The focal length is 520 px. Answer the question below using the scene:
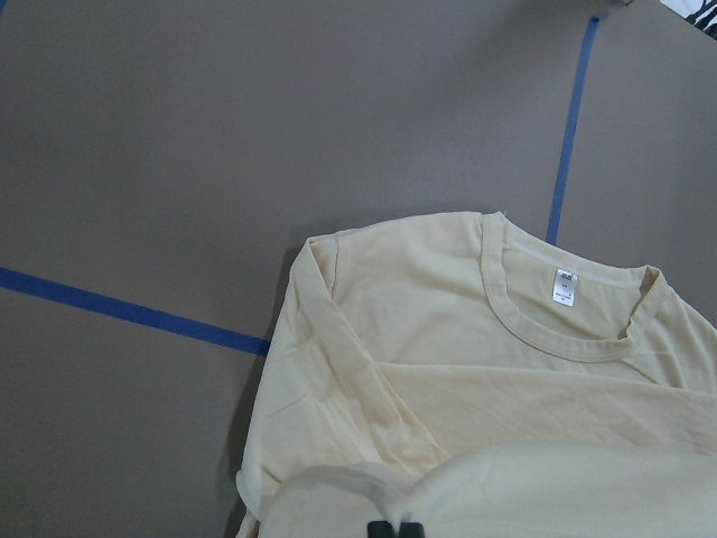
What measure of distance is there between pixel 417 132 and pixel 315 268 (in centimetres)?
12.9

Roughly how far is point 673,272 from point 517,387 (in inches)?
7.86

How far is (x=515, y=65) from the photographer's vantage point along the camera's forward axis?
0.418 m

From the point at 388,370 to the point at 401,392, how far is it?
17mm

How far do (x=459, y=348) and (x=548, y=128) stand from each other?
0.198 metres

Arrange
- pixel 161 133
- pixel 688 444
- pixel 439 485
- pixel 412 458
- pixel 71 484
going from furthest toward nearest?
pixel 688 444 → pixel 412 458 → pixel 161 133 → pixel 71 484 → pixel 439 485

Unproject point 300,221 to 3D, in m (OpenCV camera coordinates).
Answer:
(-0.038, -0.033, 0.338)

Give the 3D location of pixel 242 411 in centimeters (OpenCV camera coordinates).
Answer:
(-7.0, 8.4, 31.3)

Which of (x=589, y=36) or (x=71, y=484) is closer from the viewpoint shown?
(x=71, y=484)

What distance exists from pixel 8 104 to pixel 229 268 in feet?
0.489

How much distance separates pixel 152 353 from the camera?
0.299 metres

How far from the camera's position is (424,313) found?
0.360 meters

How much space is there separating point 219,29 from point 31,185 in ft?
0.485

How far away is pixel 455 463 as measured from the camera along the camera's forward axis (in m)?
0.248

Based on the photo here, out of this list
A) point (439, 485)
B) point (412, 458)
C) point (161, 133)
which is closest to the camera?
point (439, 485)

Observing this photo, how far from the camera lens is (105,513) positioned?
0.282m

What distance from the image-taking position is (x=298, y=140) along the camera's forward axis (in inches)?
13.55

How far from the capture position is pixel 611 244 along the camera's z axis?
0.434 meters

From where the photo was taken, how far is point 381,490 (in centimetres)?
22.2

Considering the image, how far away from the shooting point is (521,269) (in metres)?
0.395

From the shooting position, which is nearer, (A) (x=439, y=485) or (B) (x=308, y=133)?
(A) (x=439, y=485)

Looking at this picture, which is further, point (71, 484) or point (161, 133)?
point (161, 133)

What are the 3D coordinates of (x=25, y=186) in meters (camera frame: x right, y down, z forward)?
(-0.183, -0.047, 0.284)
